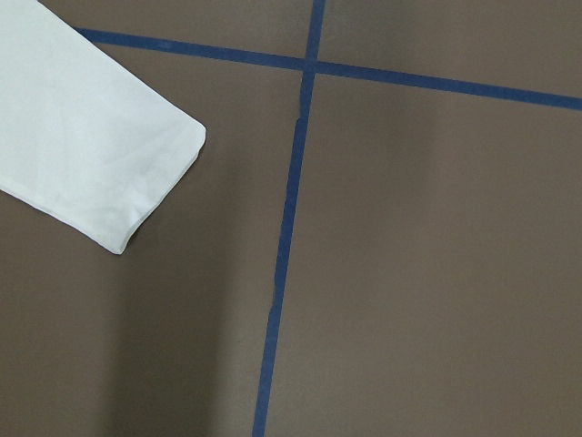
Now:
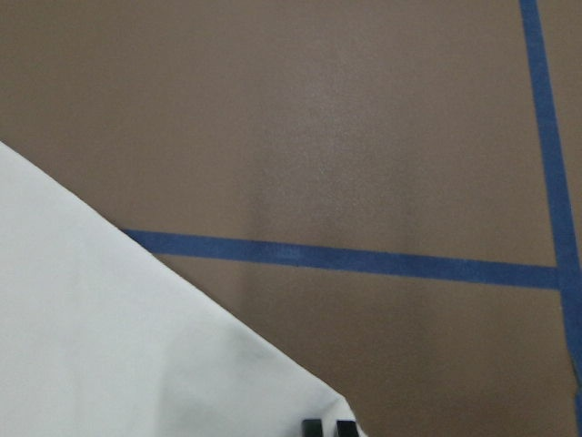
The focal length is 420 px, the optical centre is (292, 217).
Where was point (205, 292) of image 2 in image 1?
[120, 64]
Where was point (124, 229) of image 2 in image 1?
[74, 27]
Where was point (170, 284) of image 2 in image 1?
[101, 58]
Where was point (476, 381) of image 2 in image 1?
[251, 112]
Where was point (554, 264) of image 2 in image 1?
[303, 57]
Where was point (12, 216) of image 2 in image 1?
[9, 16]
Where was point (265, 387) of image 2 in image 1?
[150, 110]
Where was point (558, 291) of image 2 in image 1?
[302, 71]
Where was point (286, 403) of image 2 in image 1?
[160, 118]
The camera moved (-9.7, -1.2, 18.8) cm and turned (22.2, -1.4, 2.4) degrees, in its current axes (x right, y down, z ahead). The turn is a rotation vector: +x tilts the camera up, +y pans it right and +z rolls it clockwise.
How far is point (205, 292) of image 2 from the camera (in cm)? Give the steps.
In image 1: (120, 64)
Lens distortion: small
With the camera's turn undone = (120, 64) rotated by (-22.2, 1.4, -2.4) degrees = (139, 240)
Parallax in x = 139 − 205 = -66 px
Pixels from centre = 139 − 292 = -153 px
Depth = (focal length × move right − pixels from centre × move ahead) ÷ parallax = (420 × (-9.7) − (-153) × 18.8) ÷ (-66) = (-4074 − (-2876.4)) ÷ (-66) = -1197.6 ÷ (-66) = 18.1 cm
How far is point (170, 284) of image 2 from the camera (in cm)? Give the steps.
In image 1: (101, 58)
Lens distortion: small
With the camera's turn undone = (101, 58) rotated by (-22.2, 1.4, -2.4) degrees = (122, 236)
Parallax in x = 122 − 170 = -48 px
Pixels from centre = 122 − 292 = -170 px
Depth = (focal length × move right − pixels from centre × move ahead) ÷ parallax = (420 × (-9.7) − (-170) × 18.8) ÷ (-48) = (-4074 − (-3196)) ÷ (-48) = -878 ÷ (-48) = 18.3 cm
